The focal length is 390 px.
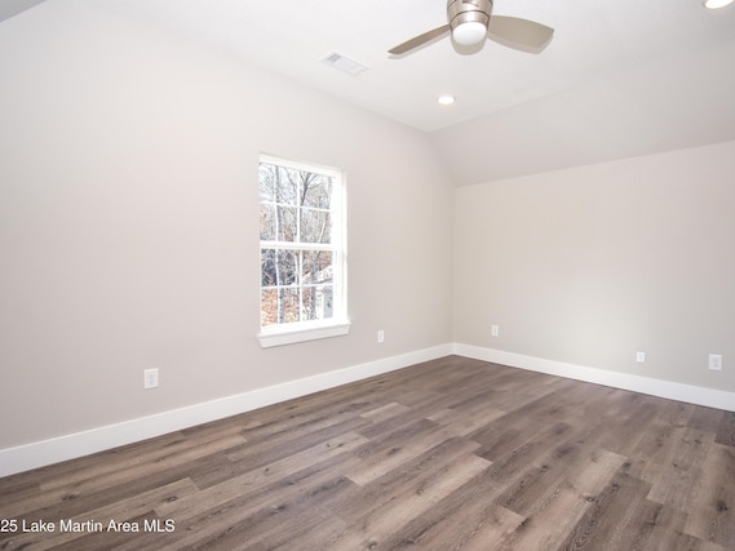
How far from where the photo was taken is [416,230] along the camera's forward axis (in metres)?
4.44

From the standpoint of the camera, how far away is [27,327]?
88.5 inches

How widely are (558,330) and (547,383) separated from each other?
0.61 m

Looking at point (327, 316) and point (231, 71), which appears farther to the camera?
point (327, 316)

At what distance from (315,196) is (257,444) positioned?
2.14 m

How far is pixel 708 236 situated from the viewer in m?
3.13

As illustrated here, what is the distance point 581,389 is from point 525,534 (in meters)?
2.32

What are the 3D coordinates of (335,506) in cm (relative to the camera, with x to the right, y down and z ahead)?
(-15, 113, 191)

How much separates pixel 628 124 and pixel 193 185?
3.56m

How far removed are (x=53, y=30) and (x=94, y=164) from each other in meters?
0.73

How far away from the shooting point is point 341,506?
191 cm

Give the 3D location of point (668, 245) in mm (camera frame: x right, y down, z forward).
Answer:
(2655, -262, 3325)

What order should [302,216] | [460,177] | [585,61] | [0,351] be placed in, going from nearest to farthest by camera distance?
[0,351] < [585,61] < [302,216] < [460,177]

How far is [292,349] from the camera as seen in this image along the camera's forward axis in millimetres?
3372

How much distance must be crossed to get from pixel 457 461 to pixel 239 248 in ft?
7.02

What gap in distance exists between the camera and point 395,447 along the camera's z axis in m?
2.50

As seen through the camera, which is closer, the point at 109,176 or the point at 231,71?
the point at 109,176

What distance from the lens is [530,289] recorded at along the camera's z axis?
4.26 meters

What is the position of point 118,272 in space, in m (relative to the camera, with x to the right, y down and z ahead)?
(-1.55, -0.02, 2.51)

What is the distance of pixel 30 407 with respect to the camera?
2265 mm

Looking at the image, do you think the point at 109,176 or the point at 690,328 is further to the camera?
the point at 690,328

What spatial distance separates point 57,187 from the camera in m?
2.31

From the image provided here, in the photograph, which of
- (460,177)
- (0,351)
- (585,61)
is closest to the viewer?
(0,351)
